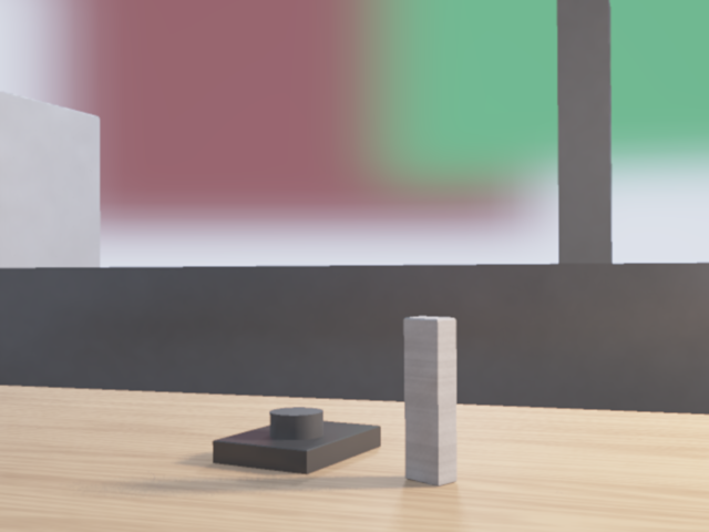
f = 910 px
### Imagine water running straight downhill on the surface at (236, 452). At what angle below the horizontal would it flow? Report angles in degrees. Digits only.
90

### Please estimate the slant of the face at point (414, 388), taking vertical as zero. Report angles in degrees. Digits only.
0

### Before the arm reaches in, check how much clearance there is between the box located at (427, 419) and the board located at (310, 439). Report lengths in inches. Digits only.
1.8

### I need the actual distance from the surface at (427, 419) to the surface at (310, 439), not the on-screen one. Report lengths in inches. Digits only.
2.9

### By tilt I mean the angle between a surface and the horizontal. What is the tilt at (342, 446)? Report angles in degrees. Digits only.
89

